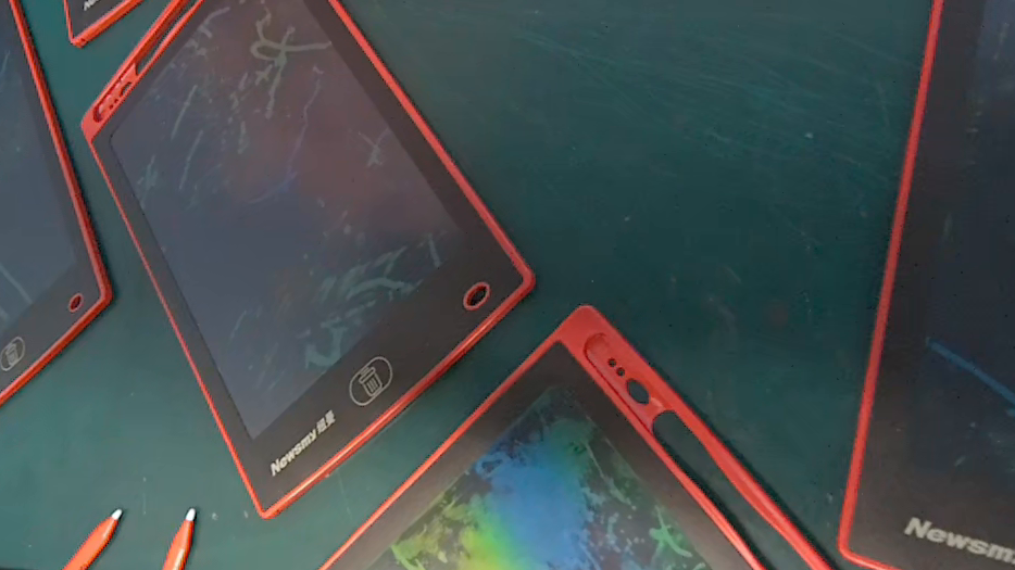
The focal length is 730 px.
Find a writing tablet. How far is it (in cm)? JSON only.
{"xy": [336, 265], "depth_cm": 29.8}
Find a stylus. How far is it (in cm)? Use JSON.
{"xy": [184, 536], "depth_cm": 31.7}
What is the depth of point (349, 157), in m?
0.302
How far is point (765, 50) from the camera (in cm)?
23.2
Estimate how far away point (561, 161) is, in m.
0.260
